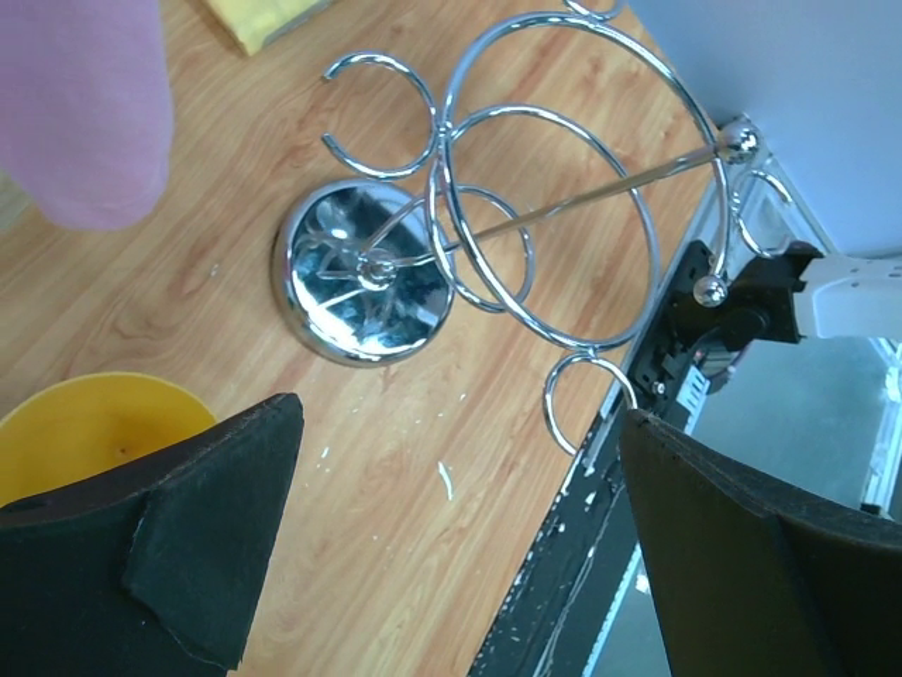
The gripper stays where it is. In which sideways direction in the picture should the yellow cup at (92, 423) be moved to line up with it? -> right
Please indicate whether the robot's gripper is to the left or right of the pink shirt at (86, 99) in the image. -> right
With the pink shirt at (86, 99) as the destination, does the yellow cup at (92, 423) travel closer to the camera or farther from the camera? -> closer
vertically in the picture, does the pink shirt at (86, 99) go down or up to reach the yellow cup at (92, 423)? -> down
